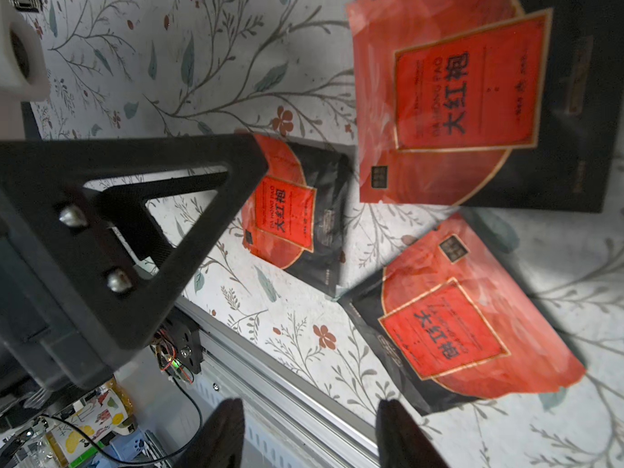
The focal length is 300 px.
Input: left/right distance from the fingertips to the end red tea bag at (463, 342)
Answer in inches. Leave out the unit. Positive means right.
Output: +2.8
Input: how far do I still have to push forward to be even with the end red tea bag at (463, 342)
Answer in inches. Leave out the unit.
Output: 1.8
